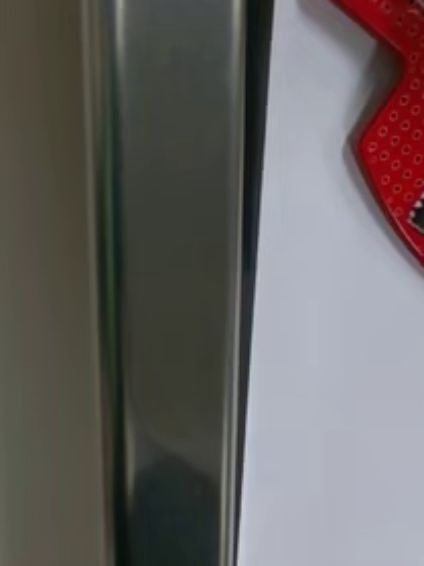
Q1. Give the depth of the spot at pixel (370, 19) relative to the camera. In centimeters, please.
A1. 11.2 centimeters

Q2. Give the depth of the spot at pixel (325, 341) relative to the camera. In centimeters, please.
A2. 12.1 centimeters

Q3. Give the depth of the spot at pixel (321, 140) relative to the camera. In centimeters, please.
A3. 11.5 centimeters

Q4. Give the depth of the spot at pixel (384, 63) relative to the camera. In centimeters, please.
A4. 11.7 centimeters

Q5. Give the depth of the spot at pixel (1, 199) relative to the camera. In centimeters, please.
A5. 10.1 centimeters

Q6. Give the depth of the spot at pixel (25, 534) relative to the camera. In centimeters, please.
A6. 11.1 centimeters

